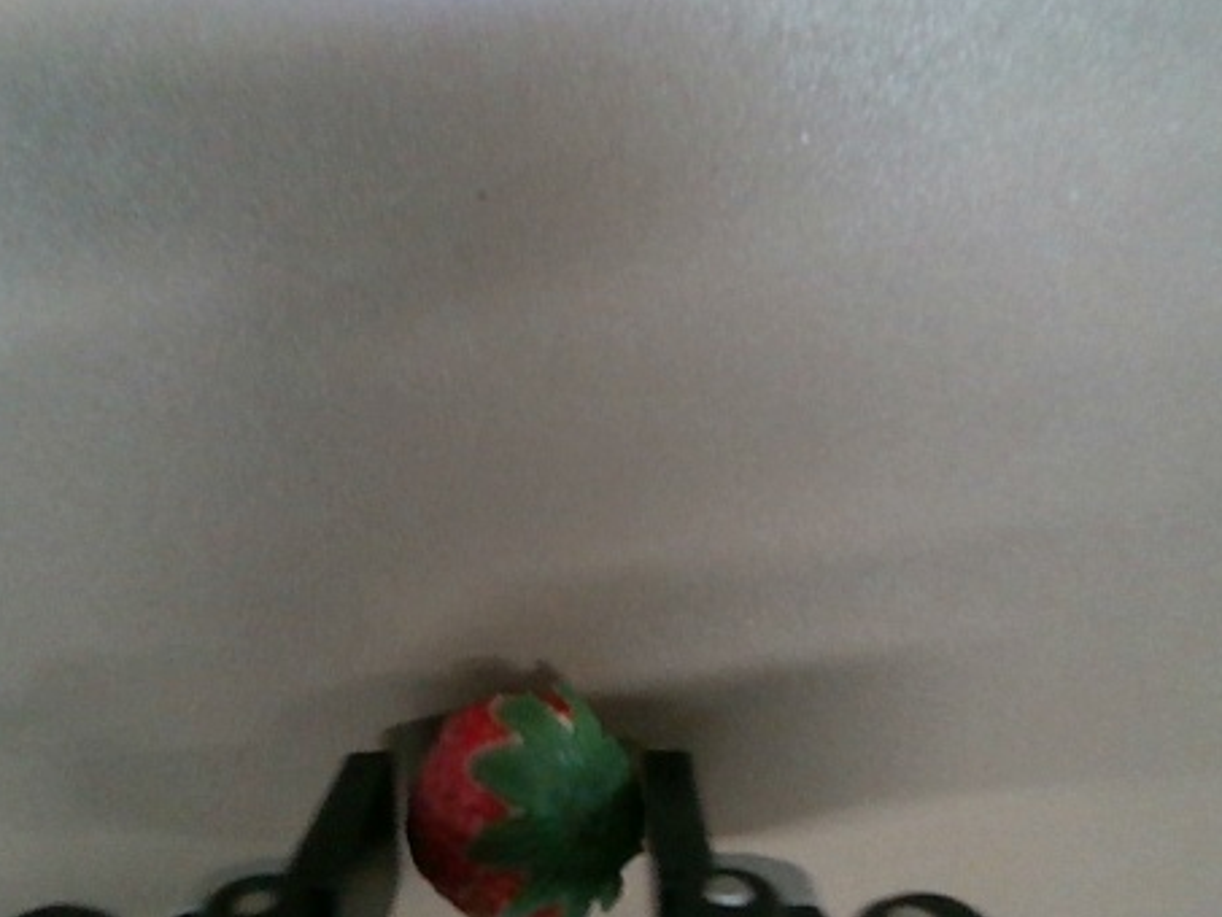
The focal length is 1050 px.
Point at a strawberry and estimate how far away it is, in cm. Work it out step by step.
Position in the image: (516, 813)
Endpoints: (439, 724), (615, 899)
Size in pixels = sqrt((615 - 439)^2 + (899 - 724)^2) = 248 px
Real size ≈ 3.4 cm
Distance from the camera = focal length * real size / size in pixels = 1050 * 3.4 / 248 = 14.4 cm
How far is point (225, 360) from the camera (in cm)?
13.5
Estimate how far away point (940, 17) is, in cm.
12.2
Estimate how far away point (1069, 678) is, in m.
0.151
